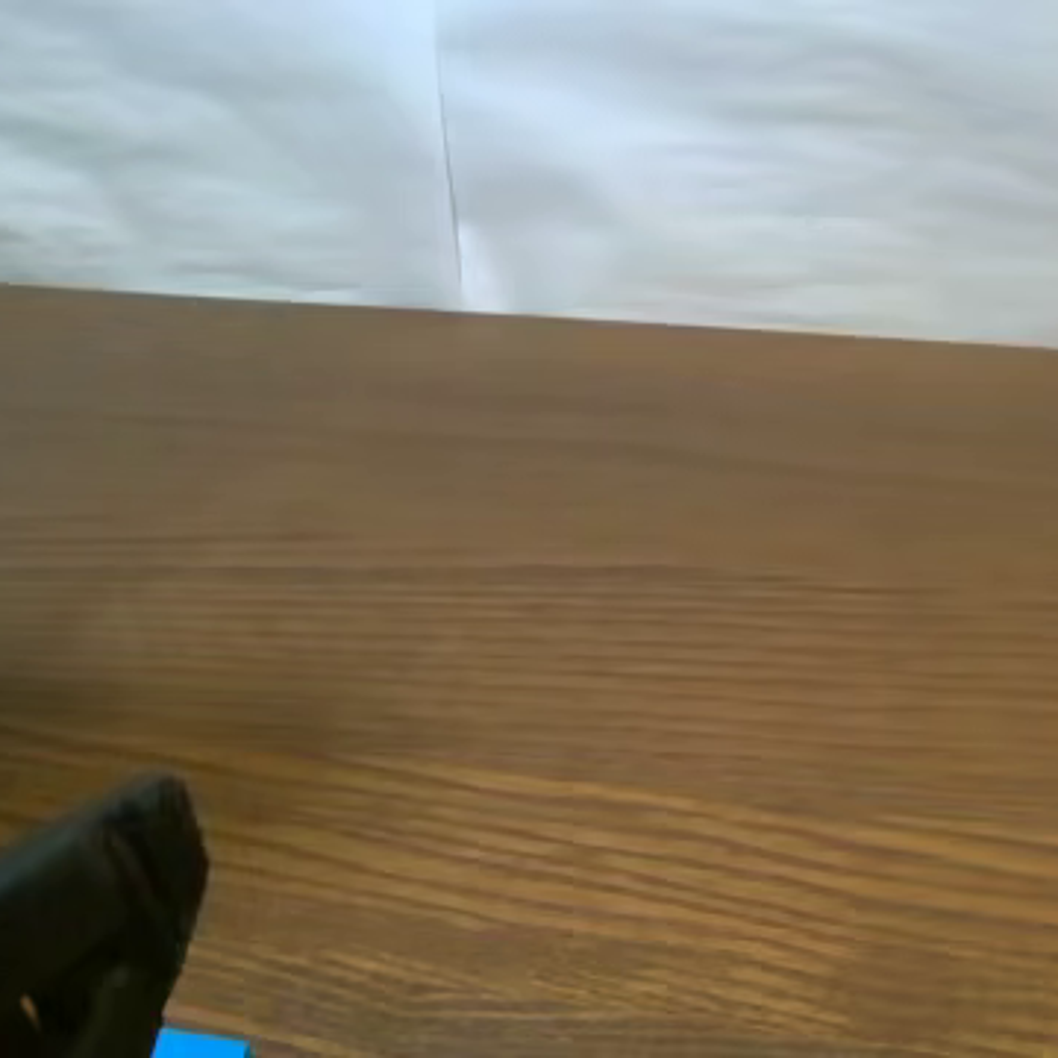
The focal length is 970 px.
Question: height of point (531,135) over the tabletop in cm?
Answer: around 11.5 cm

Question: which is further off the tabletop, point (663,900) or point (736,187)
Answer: point (736,187)

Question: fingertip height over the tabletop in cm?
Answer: around 16.3 cm

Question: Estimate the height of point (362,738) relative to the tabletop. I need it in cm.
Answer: around 0.0 cm

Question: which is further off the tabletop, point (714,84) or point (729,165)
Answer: point (714,84)

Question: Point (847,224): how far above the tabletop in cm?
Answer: around 7.2 cm

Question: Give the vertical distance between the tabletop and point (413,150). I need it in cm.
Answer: around 10.3 cm

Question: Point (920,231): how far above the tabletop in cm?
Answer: around 7.0 cm

